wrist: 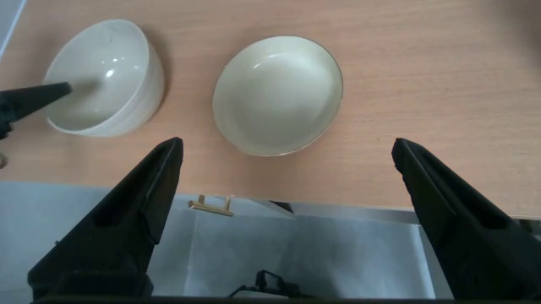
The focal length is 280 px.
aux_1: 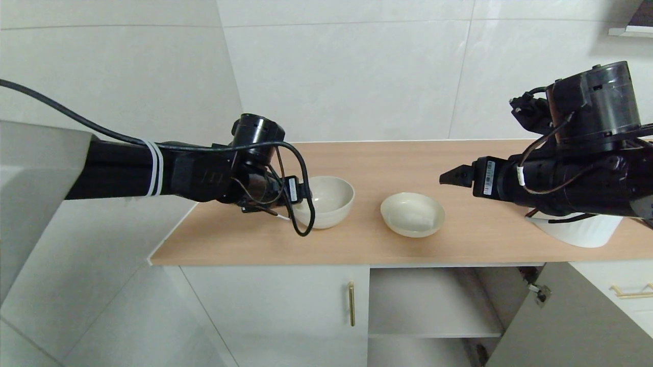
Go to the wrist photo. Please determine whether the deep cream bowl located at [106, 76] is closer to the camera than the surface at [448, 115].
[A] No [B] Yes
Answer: A
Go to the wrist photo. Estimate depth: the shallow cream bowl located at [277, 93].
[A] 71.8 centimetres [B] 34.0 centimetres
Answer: B
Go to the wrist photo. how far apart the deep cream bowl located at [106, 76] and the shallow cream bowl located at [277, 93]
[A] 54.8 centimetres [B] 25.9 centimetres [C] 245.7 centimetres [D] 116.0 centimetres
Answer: B
